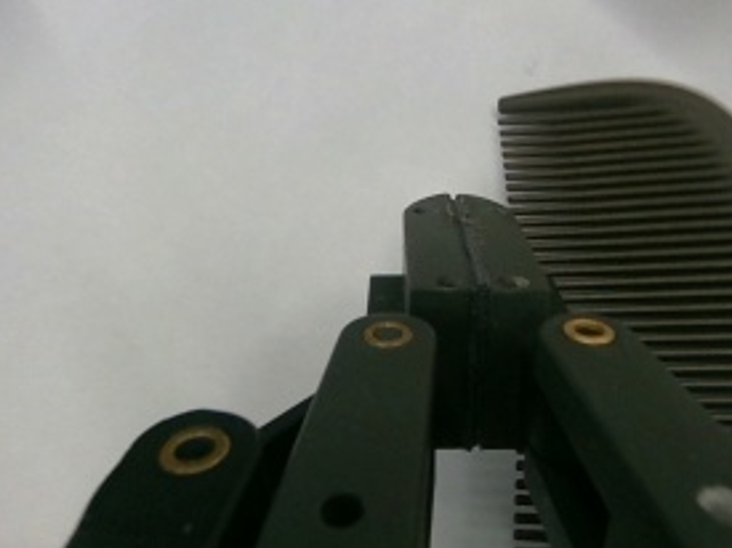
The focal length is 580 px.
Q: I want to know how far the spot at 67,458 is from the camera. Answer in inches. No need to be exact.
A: around 5 inches
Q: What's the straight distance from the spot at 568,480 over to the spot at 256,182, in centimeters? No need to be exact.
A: around 10 centimeters
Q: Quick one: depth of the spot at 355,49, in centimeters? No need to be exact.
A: around 14 centimeters
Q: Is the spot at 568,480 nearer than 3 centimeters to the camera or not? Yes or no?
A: no
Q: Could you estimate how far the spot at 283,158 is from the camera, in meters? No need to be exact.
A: around 0.14 meters
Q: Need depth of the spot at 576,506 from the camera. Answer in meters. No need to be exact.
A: around 0.06 meters
